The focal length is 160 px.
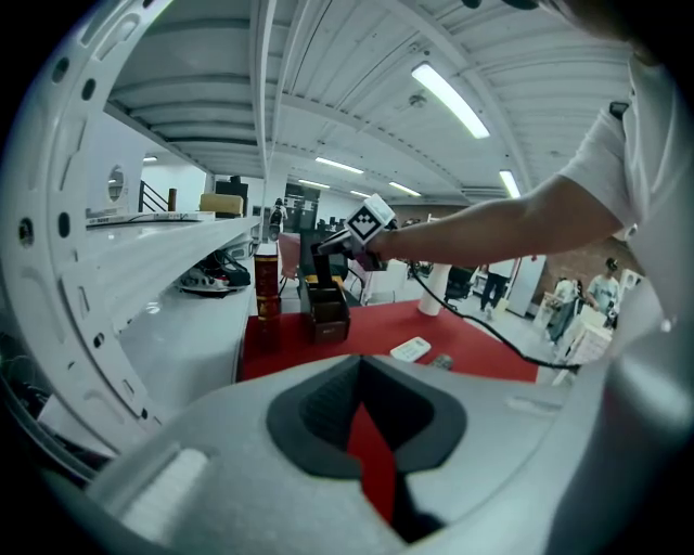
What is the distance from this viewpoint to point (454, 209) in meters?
4.301

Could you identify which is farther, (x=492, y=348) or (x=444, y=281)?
(x=444, y=281)

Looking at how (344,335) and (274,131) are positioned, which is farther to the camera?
(274,131)

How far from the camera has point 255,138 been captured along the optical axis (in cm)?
59.8

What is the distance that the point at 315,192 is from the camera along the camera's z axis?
16.281 ft

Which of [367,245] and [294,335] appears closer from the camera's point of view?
[367,245]

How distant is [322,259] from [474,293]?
4687 millimetres

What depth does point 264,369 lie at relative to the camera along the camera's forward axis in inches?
11.14

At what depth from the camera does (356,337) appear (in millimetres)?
446

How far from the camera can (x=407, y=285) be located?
11.529ft

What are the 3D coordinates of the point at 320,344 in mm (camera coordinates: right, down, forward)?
(-89, 178, 394)

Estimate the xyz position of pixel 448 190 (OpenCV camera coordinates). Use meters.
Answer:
(2.796, -2.558, 4.214)

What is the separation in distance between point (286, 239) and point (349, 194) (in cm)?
400.5

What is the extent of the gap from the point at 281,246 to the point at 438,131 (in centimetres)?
301.4

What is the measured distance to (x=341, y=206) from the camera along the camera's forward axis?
5.130 m

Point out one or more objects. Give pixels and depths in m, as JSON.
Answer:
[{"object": "box", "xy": [326, 315], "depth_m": 0.433}]

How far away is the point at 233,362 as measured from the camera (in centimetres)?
36.5

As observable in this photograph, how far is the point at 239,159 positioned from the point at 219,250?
0.664 m
